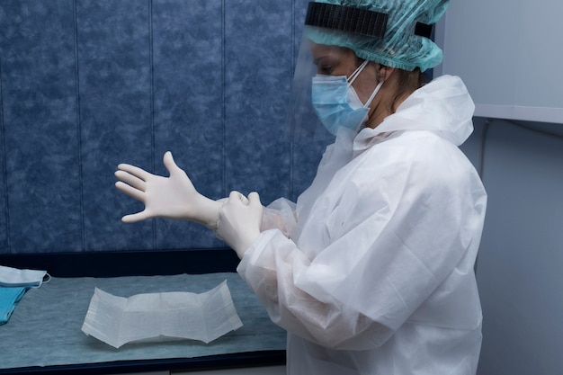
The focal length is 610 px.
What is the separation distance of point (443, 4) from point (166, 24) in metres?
0.89

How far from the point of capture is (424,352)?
3.53 ft

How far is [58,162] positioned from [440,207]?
4.06ft

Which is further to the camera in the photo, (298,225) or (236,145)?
(236,145)

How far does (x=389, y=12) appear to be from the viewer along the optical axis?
117 cm

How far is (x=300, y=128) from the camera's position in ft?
4.48

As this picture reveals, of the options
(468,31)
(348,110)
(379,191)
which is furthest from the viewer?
(468,31)

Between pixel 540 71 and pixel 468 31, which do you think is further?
pixel 468 31

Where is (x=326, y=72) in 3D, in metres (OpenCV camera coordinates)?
(0.09, -0.23, 1.24)

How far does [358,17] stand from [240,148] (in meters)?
0.82

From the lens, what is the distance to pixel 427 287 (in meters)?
1.01

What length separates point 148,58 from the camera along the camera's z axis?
1.82 metres

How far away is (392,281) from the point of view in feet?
3.27

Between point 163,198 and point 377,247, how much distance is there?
1.67 ft

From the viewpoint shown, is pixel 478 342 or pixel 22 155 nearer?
pixel 478 342

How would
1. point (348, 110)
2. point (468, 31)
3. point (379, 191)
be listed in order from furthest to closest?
point (468, 31)
point (348, 110)
point (379, 191)

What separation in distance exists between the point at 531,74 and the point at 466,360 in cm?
65

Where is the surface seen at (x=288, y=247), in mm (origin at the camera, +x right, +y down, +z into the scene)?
(12, 111, 1118)

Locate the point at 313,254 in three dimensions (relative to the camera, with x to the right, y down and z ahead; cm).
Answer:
(6, 13, 115)

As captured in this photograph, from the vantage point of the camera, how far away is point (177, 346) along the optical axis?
1.38m

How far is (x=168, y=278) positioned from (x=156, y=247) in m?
0.11

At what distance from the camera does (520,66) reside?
1.41 metres

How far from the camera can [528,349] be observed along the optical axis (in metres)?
1.39
